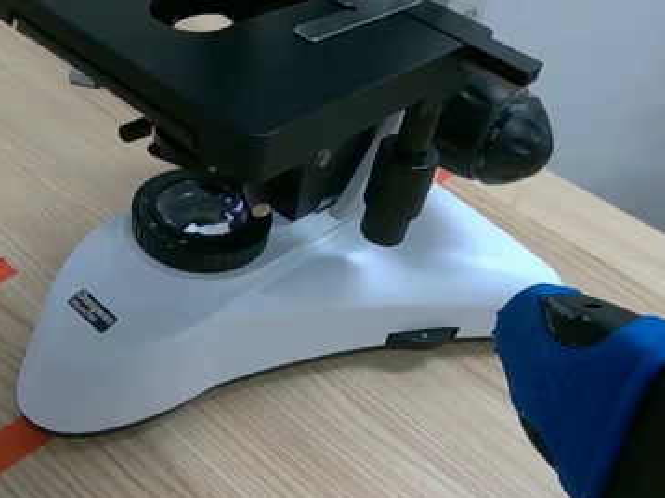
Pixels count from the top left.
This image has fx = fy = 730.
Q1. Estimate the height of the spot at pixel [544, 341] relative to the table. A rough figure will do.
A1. Its height is 224 mm.

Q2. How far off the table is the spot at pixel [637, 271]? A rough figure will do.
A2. Its height is 0 mm.

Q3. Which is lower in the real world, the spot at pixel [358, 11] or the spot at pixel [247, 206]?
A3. It's the spot at pixel [247, 206].

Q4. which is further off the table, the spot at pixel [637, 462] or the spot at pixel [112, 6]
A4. It's the spot at pixel [637, 462].

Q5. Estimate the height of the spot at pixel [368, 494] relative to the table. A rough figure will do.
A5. It's 0 mm up.

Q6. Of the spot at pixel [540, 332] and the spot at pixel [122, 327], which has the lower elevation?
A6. It's the spot at pixel [122, 327].

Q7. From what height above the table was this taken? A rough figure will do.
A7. The camera is at 295 mm.

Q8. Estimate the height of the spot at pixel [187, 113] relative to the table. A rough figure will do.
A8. Its height is 182 mm.

